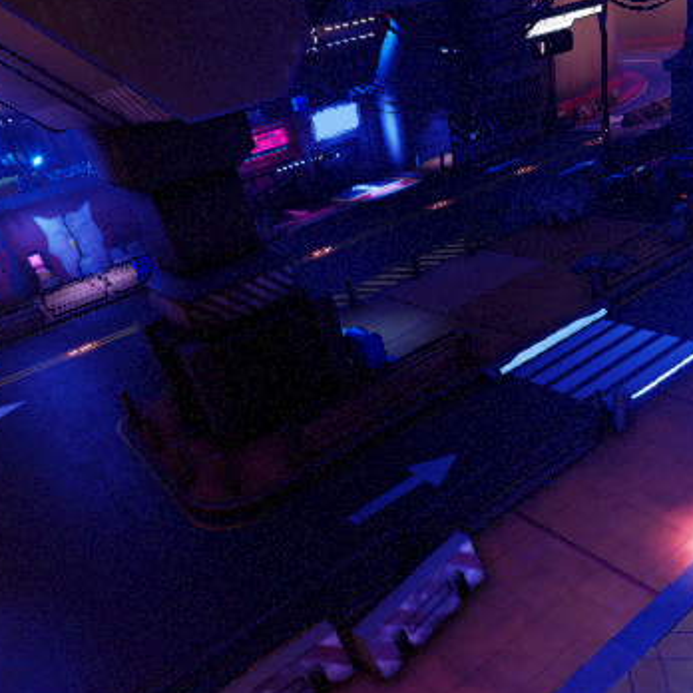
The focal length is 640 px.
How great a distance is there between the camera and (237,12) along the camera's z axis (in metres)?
10.6

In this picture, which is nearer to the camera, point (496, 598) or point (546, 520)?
point (496, 598)

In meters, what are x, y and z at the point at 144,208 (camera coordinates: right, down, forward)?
(-4.60, -3.05, 16.25)

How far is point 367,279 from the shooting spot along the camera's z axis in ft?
86.7

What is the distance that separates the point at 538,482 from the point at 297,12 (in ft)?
29.6

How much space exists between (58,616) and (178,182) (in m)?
9.49

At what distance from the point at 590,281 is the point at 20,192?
93.6 feet

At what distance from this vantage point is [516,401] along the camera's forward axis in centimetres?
1534

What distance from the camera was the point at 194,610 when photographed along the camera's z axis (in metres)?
11.6

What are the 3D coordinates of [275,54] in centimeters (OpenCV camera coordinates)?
(-100, -440, 1096)

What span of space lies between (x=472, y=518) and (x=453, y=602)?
184 cm

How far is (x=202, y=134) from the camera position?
49.7ft

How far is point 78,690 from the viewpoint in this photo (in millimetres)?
10572

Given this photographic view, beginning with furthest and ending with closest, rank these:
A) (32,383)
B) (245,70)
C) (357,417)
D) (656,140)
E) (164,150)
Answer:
(656,140)
(32,383)
(357,417)
(164,150)
(245,70)

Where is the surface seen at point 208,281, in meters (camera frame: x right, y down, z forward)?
(-3.19, -1.39, 16.06)

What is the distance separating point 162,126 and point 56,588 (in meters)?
9.85

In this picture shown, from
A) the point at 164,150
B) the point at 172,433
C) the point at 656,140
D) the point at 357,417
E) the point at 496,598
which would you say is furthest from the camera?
the point at 656,140

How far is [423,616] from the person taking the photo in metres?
9.28

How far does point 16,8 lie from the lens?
9.19m

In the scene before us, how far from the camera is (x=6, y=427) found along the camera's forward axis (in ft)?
71.1

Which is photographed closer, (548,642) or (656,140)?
(548,642)

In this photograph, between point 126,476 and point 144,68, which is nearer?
point 144,68

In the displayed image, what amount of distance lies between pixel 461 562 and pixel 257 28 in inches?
347
